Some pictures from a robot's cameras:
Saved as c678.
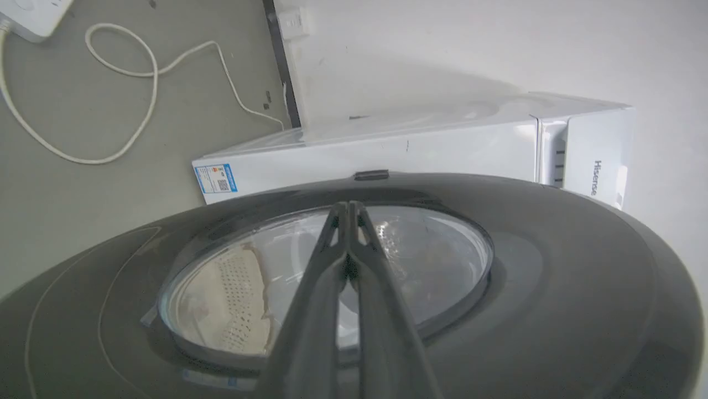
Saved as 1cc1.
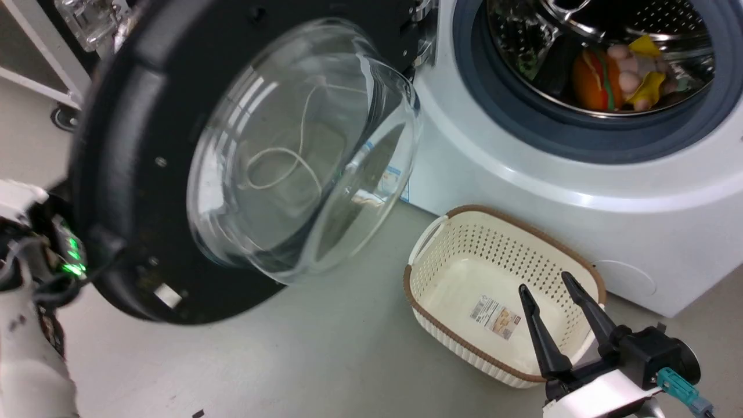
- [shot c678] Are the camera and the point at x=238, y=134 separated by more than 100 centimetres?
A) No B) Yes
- A
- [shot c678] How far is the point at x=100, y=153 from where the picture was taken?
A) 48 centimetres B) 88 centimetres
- A
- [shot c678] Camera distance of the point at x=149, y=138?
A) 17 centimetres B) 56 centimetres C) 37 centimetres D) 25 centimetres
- B
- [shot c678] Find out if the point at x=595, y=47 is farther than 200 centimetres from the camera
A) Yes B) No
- B
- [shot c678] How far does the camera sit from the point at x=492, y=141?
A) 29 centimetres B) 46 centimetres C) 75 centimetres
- B
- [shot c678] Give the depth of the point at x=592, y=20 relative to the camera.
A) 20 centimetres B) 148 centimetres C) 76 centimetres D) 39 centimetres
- C
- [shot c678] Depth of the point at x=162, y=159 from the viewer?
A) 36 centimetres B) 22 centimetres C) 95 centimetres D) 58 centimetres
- D
